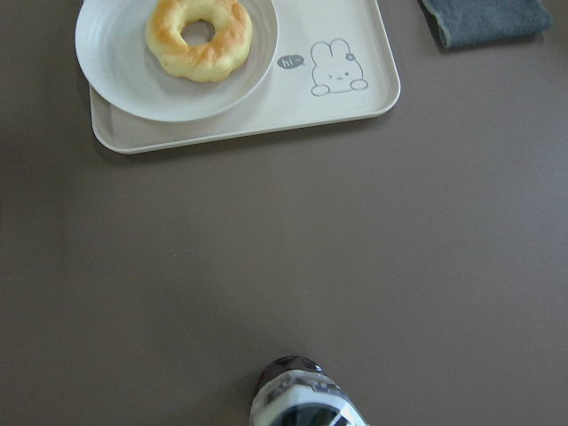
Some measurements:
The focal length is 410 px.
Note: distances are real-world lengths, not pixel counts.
Tell me the distance between point (159, 30) and point (227, 337). Round it.
Answer:
Around 30 cm.
does point (280, 24) sit further than 110 cm away from the lens
Answer:
No.
distance camera point (159, 30)
Round it.
Answer:
Around 40 cm.
Which is nearer to us in this shot, point (203, 68) or point (563, 34)?
Answer:
Point (203, 68).
